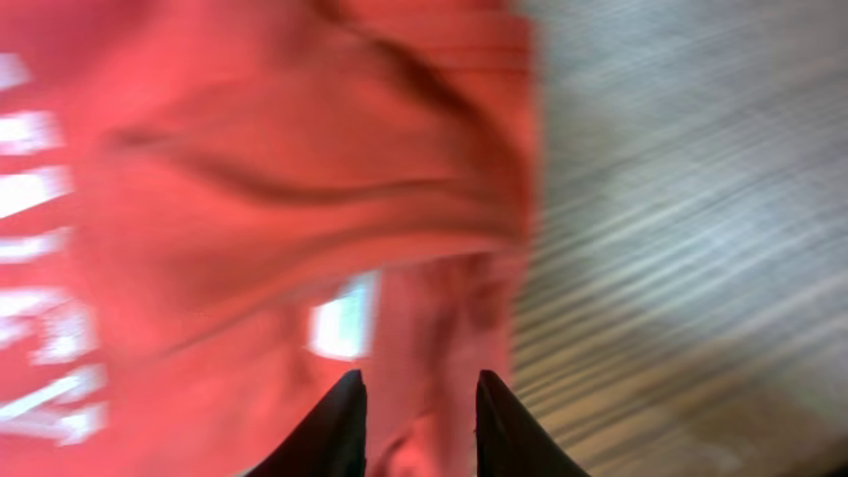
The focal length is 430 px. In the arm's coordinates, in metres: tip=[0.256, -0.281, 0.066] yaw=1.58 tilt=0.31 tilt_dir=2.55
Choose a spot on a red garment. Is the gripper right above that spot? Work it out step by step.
Red garment: pixel (263, 147)
Going straight down, the gripper lands at: (386, 285)
Error right in the image ≈ -0.045 m
Error up in the image ≈ 0.052 m
Image right, in the arm's axes = (cos(yaw), sin(yaw)) = (cos(1.58), sin(1.58)) = (-0.009, 1.000)
Image up, in the arm's axes = (-sin(yaw), cos(yaw)) = (-1.000, -0.009)
Move = error right × image right + error up × image up = -0.045 × (-0.009, 1.000) + 0.052 × (-1.000, -0.009) = (-0.052, -0.045) m
New position = tip + move = (0.256, -0.281) + (-0.052, -0.045) = (0.204, -0.326) m
Distance to move = √((-0.052)² + (-0.045)²) = 0.069 m
Lined up (within 0.02 m)? 0.069 ≥ 0.02, so no
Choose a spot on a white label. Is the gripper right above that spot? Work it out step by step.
White label: pixel (342, 317)
Going straight down, the gripper lands at: (386, 285)
Error right in the image ≈ -0.018 m
Error up in the image ≈ -0.013 m
Image right, in the arm's axes = (cos(yaw), sin(yaw)) = (cos(1.58), sin(1.58)) = (-0.009, 1.000)
Image up, in the arm's axes = (-sin(yaw), cos(yaw)) = (-1.000, -0.009)
Move = error right × image right + error up × image up = -0.018 × (-0.009, 1.000) + (-0.013) × (-1.000, -0.009) = (0.013, -0.018) m
New position = tip + move = (0.256, -0.281) + (0.013, -0.018) = (0.269, -0.299) m
Distance to move = √(0.013² + (-0.018)²) = 0.022 m
Lined up (within 0.02 m)? 0.022 ≥ 0.02, so no
